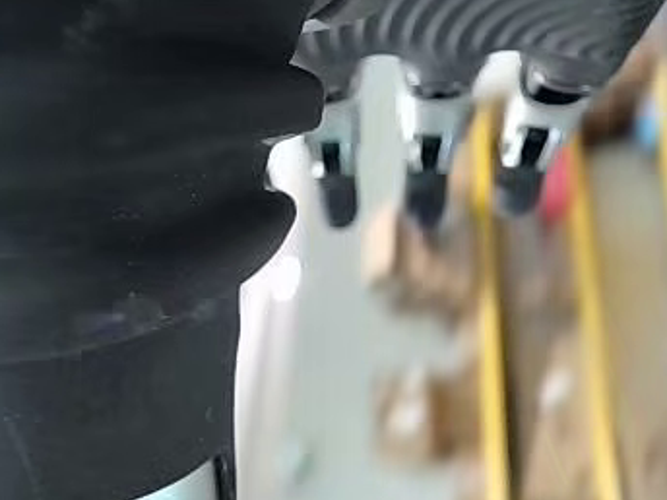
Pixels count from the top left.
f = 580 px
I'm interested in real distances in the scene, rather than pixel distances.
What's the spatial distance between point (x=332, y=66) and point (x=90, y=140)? 4.9 inches
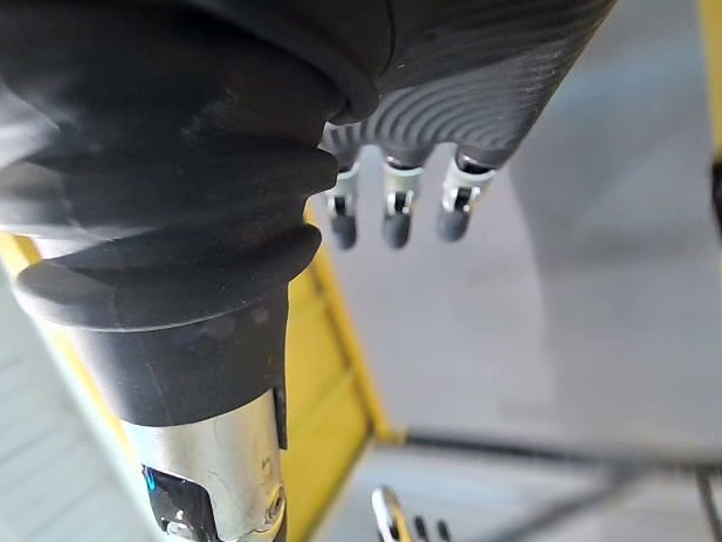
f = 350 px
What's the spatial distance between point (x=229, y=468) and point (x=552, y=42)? 4.3 inches
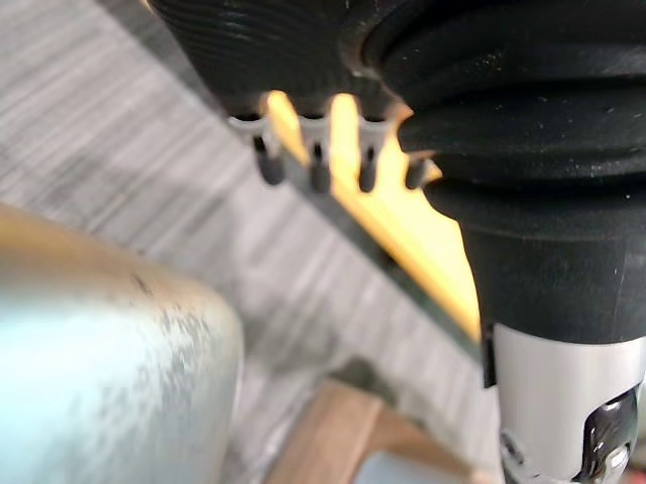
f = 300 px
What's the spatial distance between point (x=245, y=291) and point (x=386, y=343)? 13.9 inches
